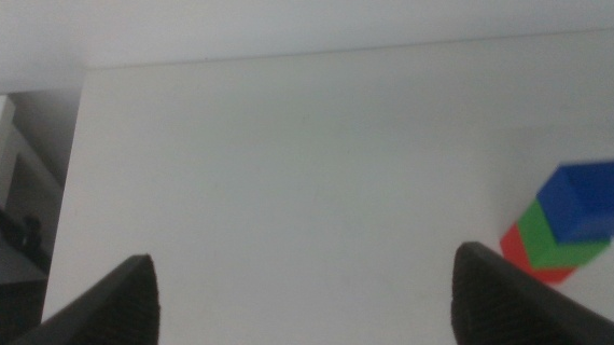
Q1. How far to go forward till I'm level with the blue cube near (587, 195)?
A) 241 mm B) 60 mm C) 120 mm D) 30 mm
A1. A)

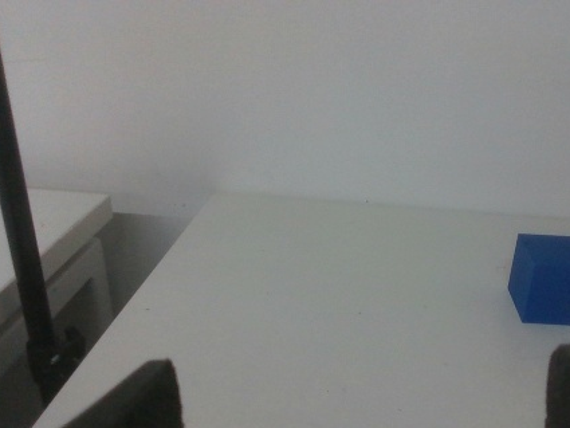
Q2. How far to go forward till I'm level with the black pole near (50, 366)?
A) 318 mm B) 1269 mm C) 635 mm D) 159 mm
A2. A)

